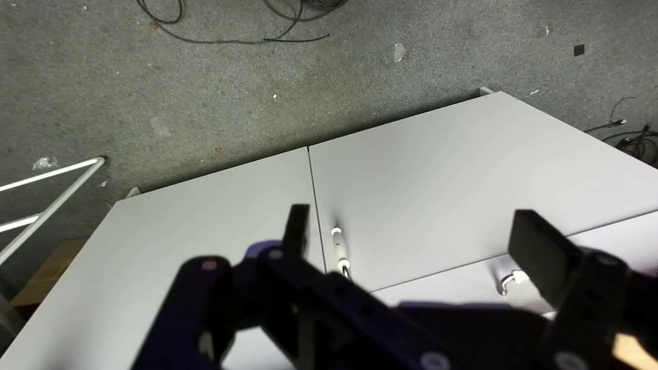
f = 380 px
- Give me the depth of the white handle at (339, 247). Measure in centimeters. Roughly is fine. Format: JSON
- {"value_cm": 67}
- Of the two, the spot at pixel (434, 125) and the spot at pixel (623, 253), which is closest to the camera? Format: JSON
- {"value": "spot at pixel (623, 253)"}
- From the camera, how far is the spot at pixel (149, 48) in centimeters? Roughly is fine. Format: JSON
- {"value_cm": 109}
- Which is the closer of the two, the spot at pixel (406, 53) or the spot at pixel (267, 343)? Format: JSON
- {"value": "spot at pixel (267, 343)"}
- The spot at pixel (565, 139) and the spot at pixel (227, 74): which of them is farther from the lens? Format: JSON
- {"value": "spot at pixel (227, 74)"}
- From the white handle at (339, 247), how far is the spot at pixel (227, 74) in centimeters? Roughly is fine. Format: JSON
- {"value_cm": 73}
